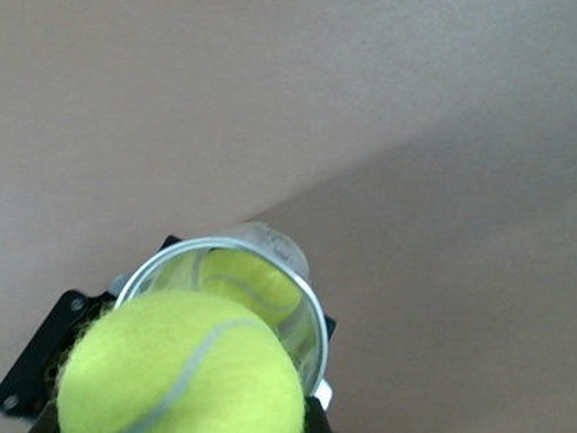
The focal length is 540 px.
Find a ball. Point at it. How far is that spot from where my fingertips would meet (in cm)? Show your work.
Where the fingertips would meet: at (184, 419), depth ≈ 16.4 cm
Ball: at (182, 423), depth ≈ 12.2 cm
Forward = object depth − fingertip depth = 12.2 − 16.4 = -4.2 cm
Right of the fingertips ≈ 0.2 cm
Down from the fingertips ≈ -1.4 cm
Total distance = √(forward² + right² + down²) = √((-4.2)² + 0.2² + (-1.4)²) = 4.4 cm
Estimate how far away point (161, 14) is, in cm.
37.0
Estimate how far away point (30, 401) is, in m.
0.226
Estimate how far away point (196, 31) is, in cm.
37.0
